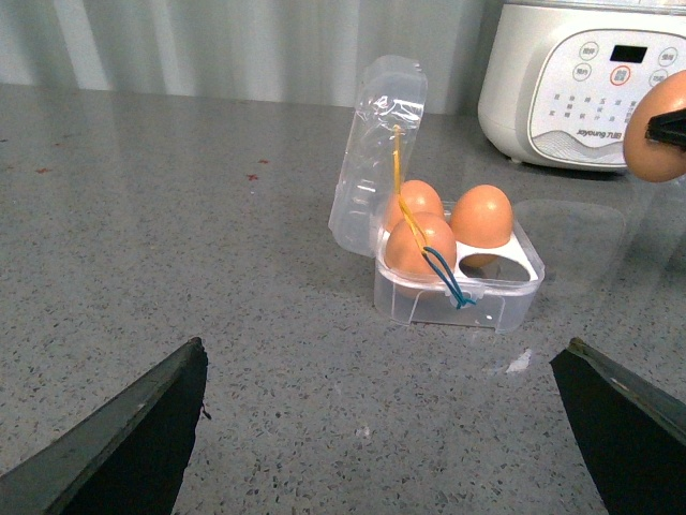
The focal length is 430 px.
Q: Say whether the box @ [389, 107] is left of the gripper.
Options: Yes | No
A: No
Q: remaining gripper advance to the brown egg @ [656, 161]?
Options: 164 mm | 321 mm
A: 164 mm
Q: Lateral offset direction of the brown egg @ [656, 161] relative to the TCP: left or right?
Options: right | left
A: right
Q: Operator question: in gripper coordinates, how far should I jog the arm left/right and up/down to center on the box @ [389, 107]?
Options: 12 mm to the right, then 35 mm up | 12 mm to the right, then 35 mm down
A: 12 mm to the right, then 35 mm up
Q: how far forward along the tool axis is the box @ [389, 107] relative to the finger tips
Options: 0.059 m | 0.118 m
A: 0.118 m
